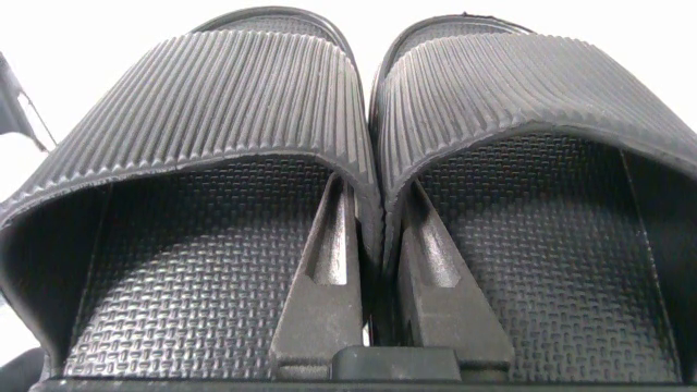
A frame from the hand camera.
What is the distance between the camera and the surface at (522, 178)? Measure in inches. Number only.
5.2
